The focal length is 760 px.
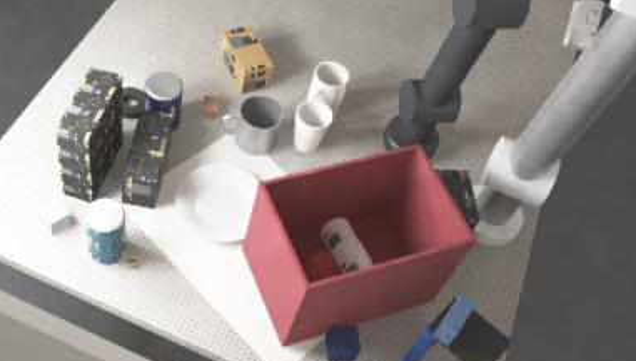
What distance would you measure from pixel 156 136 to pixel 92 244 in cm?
24.1

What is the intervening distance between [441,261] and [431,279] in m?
0.068

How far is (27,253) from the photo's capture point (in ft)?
4.291

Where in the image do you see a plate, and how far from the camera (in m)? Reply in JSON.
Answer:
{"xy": [217, 201], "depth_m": 1.448}

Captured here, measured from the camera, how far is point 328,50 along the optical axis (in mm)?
1749

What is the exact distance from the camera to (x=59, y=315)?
2.106 metres

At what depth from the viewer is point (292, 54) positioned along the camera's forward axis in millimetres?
1721

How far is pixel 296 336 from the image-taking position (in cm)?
129.1

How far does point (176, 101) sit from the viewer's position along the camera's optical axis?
1.452 metres

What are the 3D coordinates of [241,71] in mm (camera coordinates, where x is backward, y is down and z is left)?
(-1583, -227, 160)

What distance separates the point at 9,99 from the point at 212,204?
4.565ft

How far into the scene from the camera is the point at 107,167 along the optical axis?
142.4 centimetres

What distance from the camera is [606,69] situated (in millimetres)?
1107

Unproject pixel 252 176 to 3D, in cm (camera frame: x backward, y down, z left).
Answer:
(-147.9, -0.8, 12.7)

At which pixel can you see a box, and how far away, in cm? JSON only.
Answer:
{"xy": [246, 59], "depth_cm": 158.8}

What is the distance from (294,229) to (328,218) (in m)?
0.066
